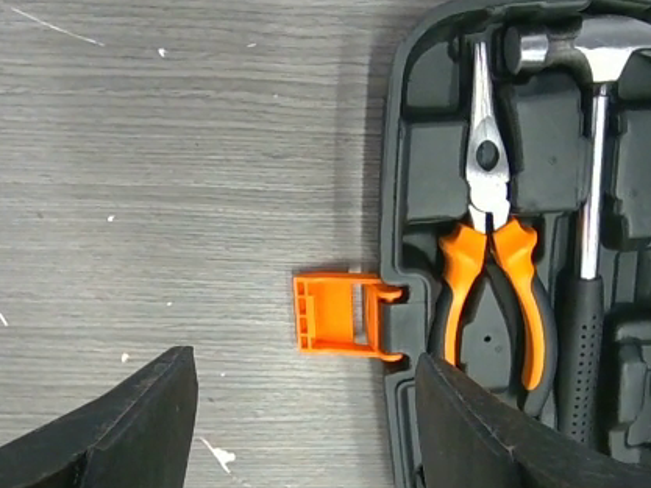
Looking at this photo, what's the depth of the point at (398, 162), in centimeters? 24.0 cm.
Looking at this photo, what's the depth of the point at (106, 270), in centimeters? 26.9 cm.
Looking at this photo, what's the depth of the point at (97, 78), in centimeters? 25.3 cm.
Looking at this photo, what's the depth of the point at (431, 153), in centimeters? 24.4 cm.
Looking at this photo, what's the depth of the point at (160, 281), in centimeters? 27.2 cm.
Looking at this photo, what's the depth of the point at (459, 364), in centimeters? 27.2 cm.
